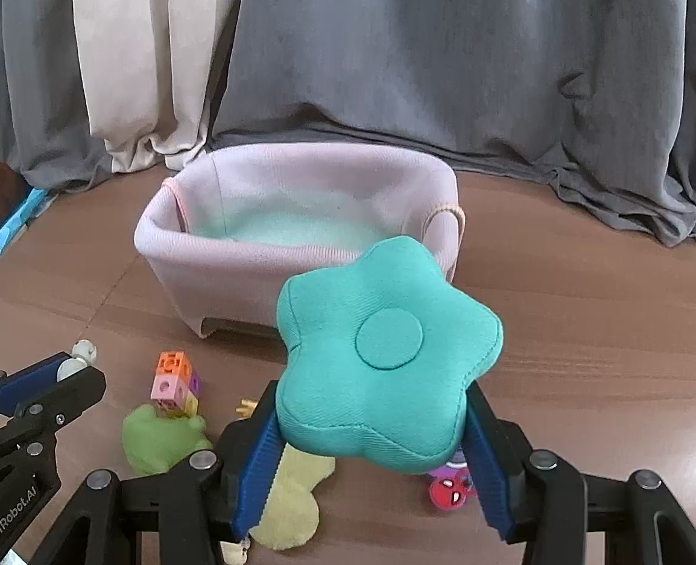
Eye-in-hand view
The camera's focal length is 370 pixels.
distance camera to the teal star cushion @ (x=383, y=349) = 10.8 centimeters
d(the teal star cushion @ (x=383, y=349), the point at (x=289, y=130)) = 51.7 centimeters
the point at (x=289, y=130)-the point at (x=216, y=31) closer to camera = The point at (x=216, y=31)
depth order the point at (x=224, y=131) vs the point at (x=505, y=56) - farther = The point at (x=224, y=131)
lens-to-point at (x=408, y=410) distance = 9.7 centimeters
